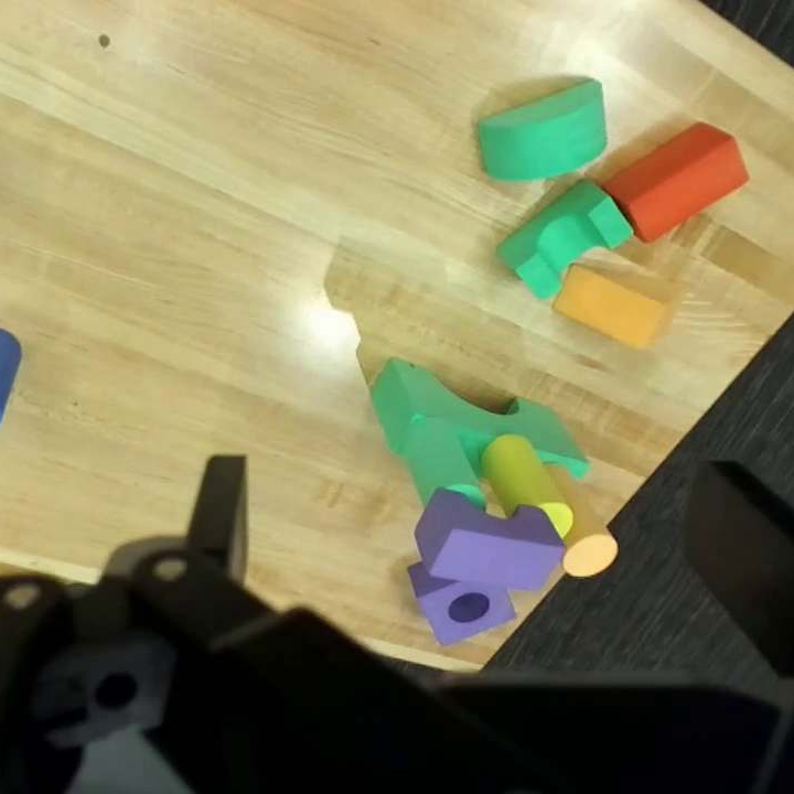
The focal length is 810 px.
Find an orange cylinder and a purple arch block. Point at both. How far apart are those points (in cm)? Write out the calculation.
Orange cylinder: pixel (590, 547), depth ≈ 53.1 cm
Purple arch block: pixel (485, 549), depth ≈ 46.6 cm
Gap across the image ≈ 8.3 cm
Depth gap = 53.1 − 46.6 = 6.5 cm
Total distance = √(gap across the image² + depth gap²) = √(8.3² + 6.5²) = 10.5 cm
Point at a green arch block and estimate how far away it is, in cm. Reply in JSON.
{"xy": [424, 399], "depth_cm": 56.8}
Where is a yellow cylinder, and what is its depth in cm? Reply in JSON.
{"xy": [526, 481], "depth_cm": 52.8}
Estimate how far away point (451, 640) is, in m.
0.743
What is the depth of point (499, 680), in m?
0.096
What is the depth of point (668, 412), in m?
0.682
